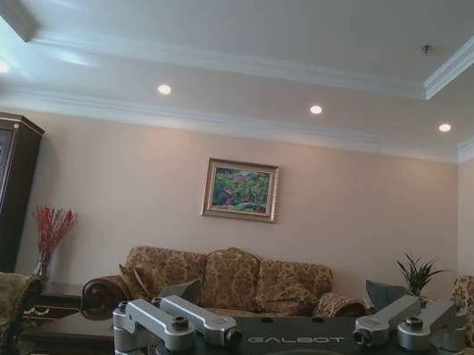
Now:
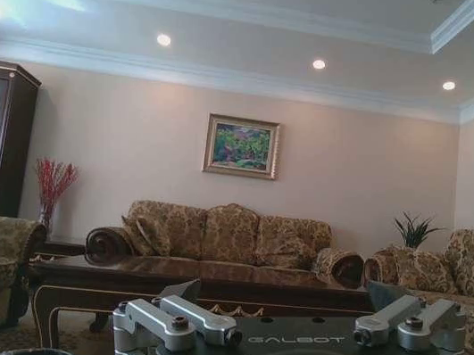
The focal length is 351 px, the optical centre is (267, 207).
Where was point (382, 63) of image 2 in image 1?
[378, 108]
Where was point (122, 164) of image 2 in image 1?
[122, 209]
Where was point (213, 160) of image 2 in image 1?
[213, 204]
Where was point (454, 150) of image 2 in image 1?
[454, 189]
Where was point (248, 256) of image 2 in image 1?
[248, 303]
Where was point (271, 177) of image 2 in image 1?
[271, 220]
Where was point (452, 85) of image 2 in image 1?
[448, 127]
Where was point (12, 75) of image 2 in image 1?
[16, 126]
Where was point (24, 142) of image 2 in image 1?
[25, 189]
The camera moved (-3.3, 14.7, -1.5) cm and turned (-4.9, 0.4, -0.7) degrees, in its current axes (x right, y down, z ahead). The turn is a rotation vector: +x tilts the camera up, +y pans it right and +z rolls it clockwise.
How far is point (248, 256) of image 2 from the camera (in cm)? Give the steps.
Same point in image 1: (248, 303)
Lens distortion: small
Corrected for the turn = (248, 303) rotated by (4.9, -0.4, 0.7) degrees = (245, 271)
Disparity in y = 271 − 256 = 15 px
Pixels from centre = 271 − 207 = 64 px
Depth = (focal length × move down − pixels from centre × move ahead) ÷ disparity = (351 × 14.7 − 64 × (-1.5)) ÷ 15 = (5159.7 − (-96)) ÷ 15 = 5255.7 ÷ 15 = 350.4 cm
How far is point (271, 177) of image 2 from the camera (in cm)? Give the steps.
Same point in image 1: (271, 220)
Lens distortion: small
Corrected for the turn = (271, 220) rotated by (4.9, -0.4, 0.7) degrees = (269, 190)
Disparity in y = 190 − 177 = 13 px
Pixels from centre = 190 − 207 = -17 px
Depth = (focal length × move down − pixels from centre × move ahead) ÷ disparity = (351 × 14.7 − (-17) × (-1.5)) ÷ 13 = (5159.7 − 25.5) ÷ 13 = 5134.2 ÷ 13 = 394.9 cm
